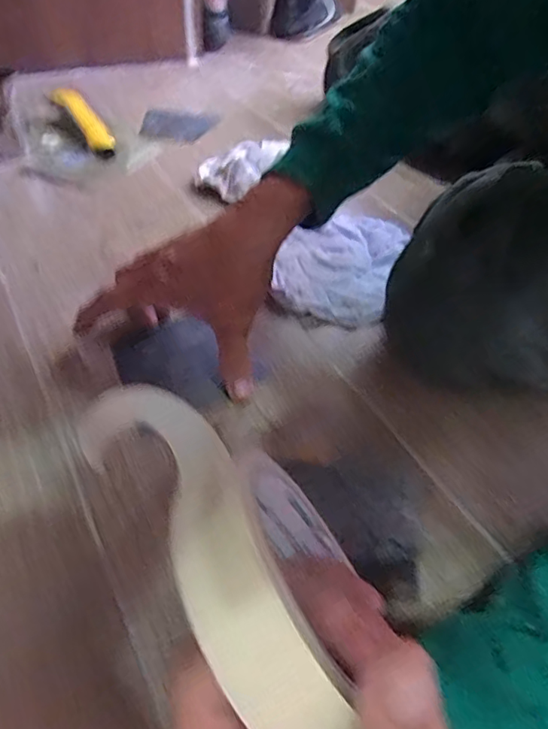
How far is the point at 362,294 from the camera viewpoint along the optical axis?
1.542 ft

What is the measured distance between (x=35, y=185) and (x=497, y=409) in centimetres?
53.7

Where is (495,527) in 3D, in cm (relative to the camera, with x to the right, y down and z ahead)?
(13.7, 10.1, 33.1)

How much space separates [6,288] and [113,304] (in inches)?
6.56

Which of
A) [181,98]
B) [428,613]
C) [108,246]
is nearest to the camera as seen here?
[428,613]

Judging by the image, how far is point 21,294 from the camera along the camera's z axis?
0.47 meters

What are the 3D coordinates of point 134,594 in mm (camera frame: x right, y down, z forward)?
(-75, 123, 287)

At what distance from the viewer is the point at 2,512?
321mm

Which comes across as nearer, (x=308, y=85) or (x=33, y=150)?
(x=33, y=150)

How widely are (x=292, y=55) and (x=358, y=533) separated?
95.5 centimetres

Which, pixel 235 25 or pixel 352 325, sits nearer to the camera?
pixel 352 325

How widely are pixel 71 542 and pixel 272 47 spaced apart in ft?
3.31

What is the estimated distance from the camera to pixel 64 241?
1.757ft

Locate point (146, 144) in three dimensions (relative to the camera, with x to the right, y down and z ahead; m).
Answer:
(-0.165, -0.285, 0.691)

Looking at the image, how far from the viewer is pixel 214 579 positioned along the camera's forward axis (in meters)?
0.14

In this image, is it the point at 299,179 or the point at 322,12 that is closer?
the point at 299,179

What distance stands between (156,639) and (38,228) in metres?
0.44

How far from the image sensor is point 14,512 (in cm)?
32.1

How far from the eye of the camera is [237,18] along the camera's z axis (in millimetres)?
1015

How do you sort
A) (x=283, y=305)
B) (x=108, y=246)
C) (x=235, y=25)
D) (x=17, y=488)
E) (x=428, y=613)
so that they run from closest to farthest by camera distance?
(x=428, y=613) < (x=17, y=488) < (x=283, y=305) < (x=108, y=246) < (x=235, y=25)

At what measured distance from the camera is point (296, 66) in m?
0.94

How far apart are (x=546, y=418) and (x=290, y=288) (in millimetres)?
229

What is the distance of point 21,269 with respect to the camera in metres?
0.49
